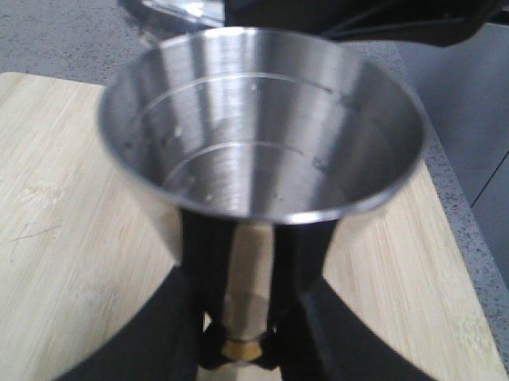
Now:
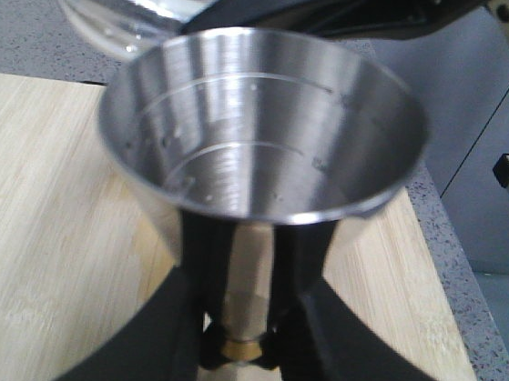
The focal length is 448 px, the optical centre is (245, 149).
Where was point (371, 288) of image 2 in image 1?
[405, 288]
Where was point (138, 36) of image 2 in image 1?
hidden
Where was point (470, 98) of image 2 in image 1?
[498, 116]
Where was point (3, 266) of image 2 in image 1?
[68, 252]
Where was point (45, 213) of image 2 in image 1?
[104, 206]
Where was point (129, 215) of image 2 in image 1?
hidden
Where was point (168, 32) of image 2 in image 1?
hidden
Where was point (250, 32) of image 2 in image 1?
moved
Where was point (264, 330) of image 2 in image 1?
on the gripper
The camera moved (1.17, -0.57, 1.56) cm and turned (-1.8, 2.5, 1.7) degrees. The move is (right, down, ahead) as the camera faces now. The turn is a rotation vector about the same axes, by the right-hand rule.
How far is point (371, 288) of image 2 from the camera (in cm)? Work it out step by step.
Match in image 1: (405, 288)
Lens distortion: small
Corrected for the turn = (405, 288) rotated by (1.8, -2.5, -1.7) degrees = (386, 266)
Parallax in y = 266 - 288 = -22 px
Pixels from centre = 266 - 149 = 117 px
Depth = (focal length * move down - pixels from centre * move ahead) / parallax = (448 * (-0.57) - 117 * 1.56) / (-22) = (-255.36 - 182.52) / (-22) = -437.88 / (-22) = 19.9 cm
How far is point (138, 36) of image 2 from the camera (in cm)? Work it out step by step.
Match in image 1: hidden, so can't triangulate
Depth ~ 11.7 cm
